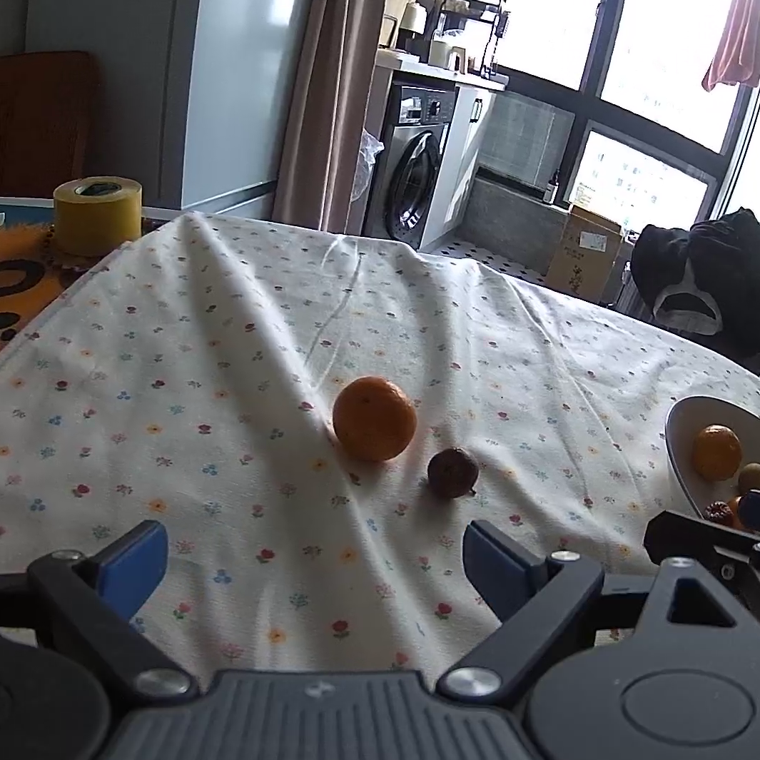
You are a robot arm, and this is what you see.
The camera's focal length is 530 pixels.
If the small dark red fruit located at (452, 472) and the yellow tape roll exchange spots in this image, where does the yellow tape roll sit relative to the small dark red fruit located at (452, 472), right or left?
Right.
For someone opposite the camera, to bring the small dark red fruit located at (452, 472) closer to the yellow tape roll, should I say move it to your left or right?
Right.
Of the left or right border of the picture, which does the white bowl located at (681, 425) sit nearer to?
Right.
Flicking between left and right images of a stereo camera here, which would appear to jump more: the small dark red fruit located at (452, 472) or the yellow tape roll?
The small dark red fruit.
